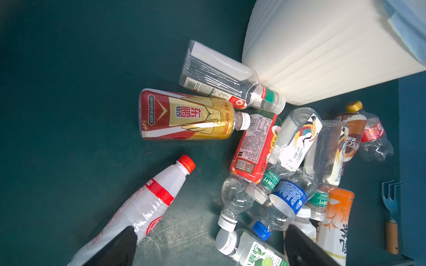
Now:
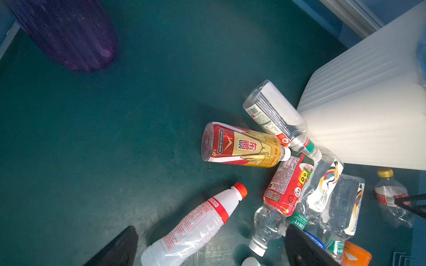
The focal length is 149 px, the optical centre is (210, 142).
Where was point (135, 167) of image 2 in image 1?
[48, 173]
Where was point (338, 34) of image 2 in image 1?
out of view
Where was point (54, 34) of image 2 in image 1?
out of view
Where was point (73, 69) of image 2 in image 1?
out of view
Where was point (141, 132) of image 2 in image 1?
[43, 130]
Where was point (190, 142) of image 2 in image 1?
[115, 127]
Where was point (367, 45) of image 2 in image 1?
out of view
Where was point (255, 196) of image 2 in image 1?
[215, 168]
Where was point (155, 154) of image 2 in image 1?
[71, 152]
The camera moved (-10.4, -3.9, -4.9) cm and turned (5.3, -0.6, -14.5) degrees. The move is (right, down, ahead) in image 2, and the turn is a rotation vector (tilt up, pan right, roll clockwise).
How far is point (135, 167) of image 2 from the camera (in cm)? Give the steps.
Same point in image 1: (48, 173)
Lens distortion: small
Without the rotation = (48, 173) rotated by (-5.3, 0.6, 14.5) degrees = (45, 145)
Shift in x = 45 - 135 = -90 px
Pixels from centre = 45 - 210 = -165 px
Depth = (focal length * move right - pixels from centre * move ahead) / shift = (149 * (-10.4) - (-165) * (-4.9)) / (-90) = (-1549.6 - 808.5) / (-90) = -2358.1 / (-90) = 26.2 cm
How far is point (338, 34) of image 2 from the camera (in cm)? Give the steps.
Same point in image 1: out of view, so can't triangulate
Depth ≈ 43.2 cm
